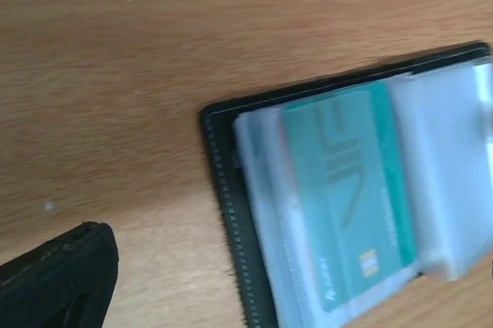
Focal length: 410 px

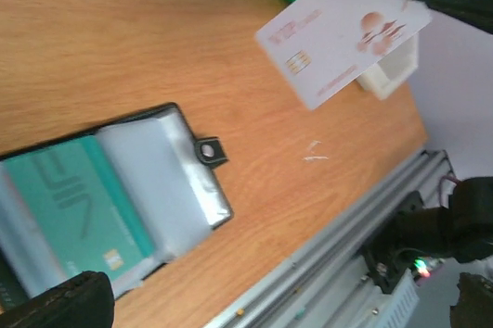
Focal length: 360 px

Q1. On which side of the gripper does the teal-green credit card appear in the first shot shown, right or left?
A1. Right.

